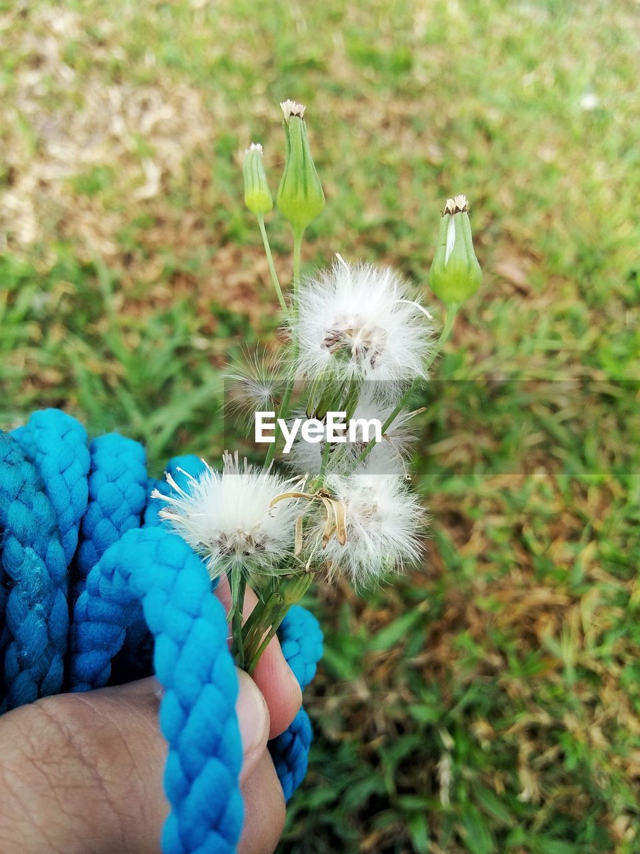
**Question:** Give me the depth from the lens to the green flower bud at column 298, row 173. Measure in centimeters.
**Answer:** 17.2 cm.

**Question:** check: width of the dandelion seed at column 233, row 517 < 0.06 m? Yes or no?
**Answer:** Yes.

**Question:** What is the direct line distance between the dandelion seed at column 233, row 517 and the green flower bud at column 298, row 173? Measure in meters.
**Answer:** 0.058 m.

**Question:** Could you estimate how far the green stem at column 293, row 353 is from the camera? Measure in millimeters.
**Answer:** 172 mm.

